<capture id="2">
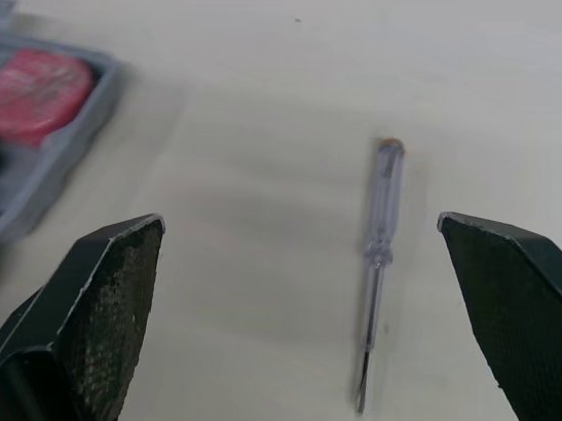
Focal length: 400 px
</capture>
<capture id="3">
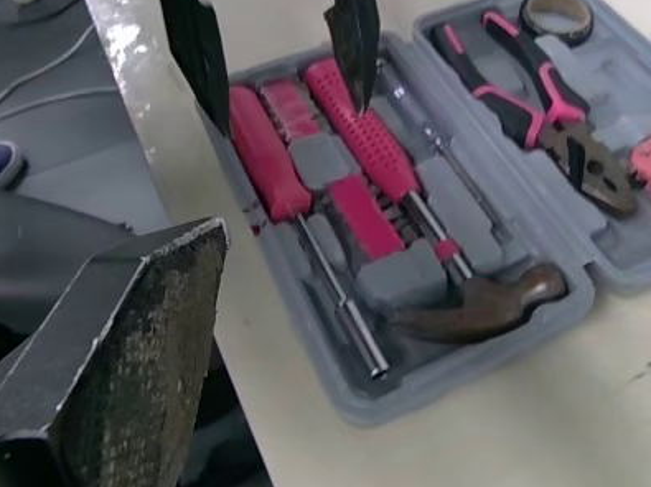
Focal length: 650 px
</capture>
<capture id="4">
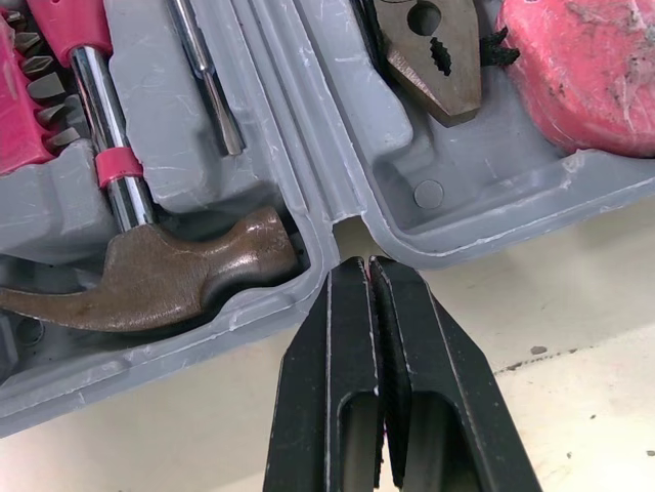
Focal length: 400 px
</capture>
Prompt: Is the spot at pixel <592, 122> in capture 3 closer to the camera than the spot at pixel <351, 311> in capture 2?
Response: no

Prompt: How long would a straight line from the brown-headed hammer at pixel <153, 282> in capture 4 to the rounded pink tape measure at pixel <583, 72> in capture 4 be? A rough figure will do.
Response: 0.12 m

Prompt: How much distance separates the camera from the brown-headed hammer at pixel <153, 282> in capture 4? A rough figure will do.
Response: 0.10 m

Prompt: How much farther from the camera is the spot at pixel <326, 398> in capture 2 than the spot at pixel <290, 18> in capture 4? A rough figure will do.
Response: 0.06 m

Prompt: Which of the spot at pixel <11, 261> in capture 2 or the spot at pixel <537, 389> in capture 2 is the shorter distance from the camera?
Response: the spot at pixel <537, 389> in capture 2

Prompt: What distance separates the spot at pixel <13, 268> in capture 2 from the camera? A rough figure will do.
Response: 0.18 m

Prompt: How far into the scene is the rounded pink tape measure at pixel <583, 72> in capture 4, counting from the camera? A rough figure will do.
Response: 0.09 m

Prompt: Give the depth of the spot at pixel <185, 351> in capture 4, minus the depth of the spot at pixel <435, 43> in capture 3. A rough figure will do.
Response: -0.26 m

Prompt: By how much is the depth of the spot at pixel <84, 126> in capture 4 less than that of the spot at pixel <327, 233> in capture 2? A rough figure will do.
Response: 0.09 m

